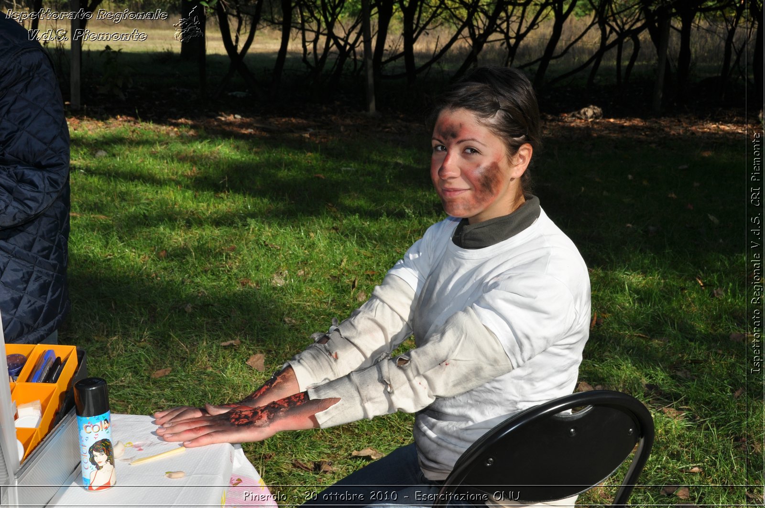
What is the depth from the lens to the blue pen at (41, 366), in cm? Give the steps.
Edges: (52, 349), (35, 382)
True span across the line of sight: about 8.6 cm
Span in pixels = sqrt((52 - 35)^2 + (382 - 349)^2) = 37 px
Focal length: about 670 px
Depth = focal length * true span / span in pixels = 670 * 8.6 / 37 = 155.7 cm
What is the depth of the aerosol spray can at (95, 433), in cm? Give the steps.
Edges: (89, 377), (100, 490)
True span across the line of sight: about 23.8 cm
Span in pixels = sqrt((100 - 89)^2 + (490 - 377)^2) = 114 px
Depth = focal length * true span / span in pixels = 670 * 23.8 / 114 = 139.9 cm
